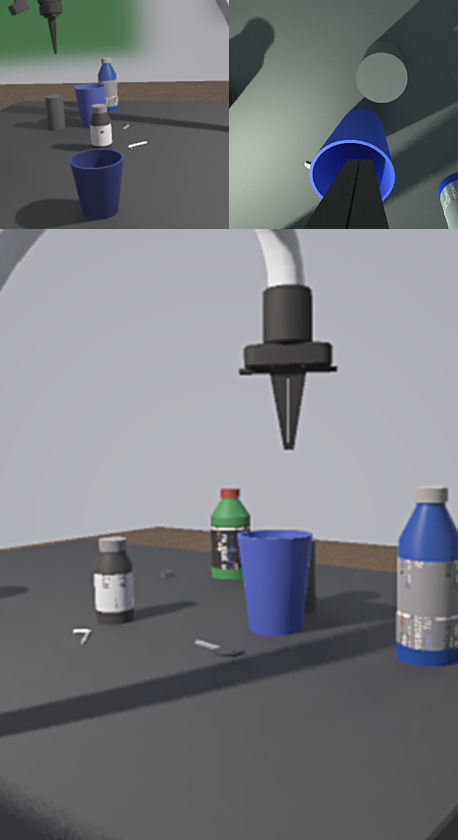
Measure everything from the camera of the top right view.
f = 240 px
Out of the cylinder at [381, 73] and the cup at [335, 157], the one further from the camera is the cup.
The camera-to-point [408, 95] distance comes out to 298 millimeters.
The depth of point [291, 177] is 375 millimeters.
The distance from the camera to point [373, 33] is 276 millimeters.
